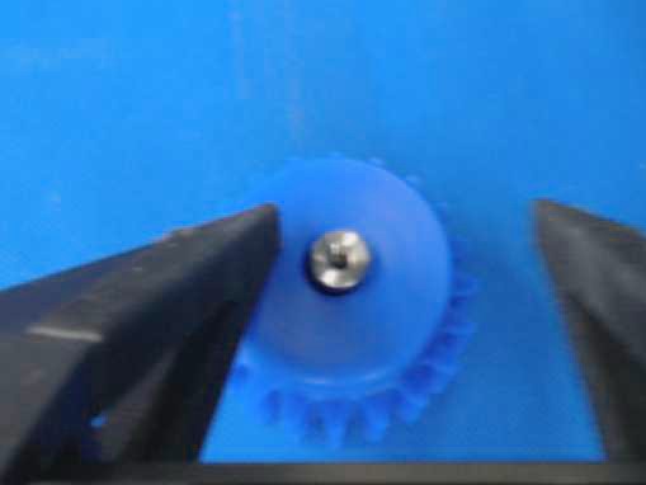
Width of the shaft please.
12 mm
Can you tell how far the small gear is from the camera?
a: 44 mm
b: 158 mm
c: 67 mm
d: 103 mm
b: 158 mm
